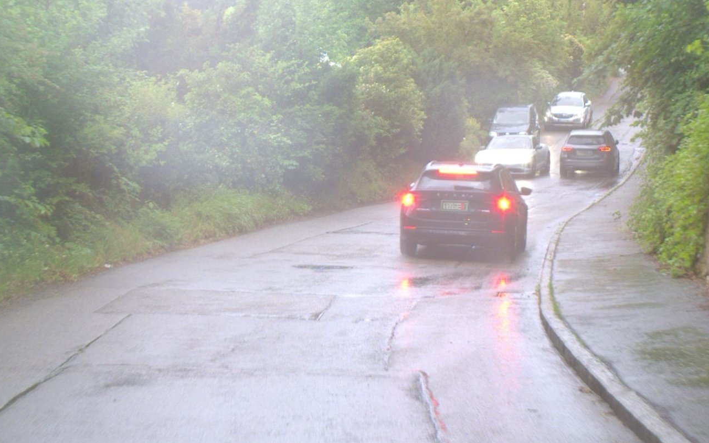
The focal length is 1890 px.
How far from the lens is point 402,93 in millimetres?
48817

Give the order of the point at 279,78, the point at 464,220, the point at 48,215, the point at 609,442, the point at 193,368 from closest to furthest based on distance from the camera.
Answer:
the point at 609,442 < the point at 193,368 < the point at 48,215 < the point at 464,220 < the point at 279,78

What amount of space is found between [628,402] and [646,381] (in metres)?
0.79

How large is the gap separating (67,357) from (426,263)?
12964 mm

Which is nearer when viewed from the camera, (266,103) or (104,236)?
(104,236)

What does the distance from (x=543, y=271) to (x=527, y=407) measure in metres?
14.8

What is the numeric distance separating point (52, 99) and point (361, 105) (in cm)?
1679

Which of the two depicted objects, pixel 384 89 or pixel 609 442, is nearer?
pixel 609 442

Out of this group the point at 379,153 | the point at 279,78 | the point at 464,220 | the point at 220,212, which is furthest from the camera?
the point at 379,153

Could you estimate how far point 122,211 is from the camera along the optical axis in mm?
27354

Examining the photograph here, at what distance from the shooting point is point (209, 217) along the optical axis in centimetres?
3063

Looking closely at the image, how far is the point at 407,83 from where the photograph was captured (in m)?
50.0

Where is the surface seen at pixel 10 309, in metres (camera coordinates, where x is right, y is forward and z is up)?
(-3.48, 19.09, -0.88)

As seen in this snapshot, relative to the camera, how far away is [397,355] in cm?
1574

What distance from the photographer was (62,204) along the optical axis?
80.7 feet

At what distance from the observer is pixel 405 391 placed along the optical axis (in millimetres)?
12862

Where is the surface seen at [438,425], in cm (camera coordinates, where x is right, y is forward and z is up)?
(50, 1132, -121)

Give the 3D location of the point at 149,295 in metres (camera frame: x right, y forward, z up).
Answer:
(-2.32, 21.37, -0.83)

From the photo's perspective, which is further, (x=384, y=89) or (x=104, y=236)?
(x=384, y=89)

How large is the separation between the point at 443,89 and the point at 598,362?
42.7 metres

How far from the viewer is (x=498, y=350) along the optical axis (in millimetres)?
16081

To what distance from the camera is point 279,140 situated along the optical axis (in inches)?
1453

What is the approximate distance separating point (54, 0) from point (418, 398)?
539 inches
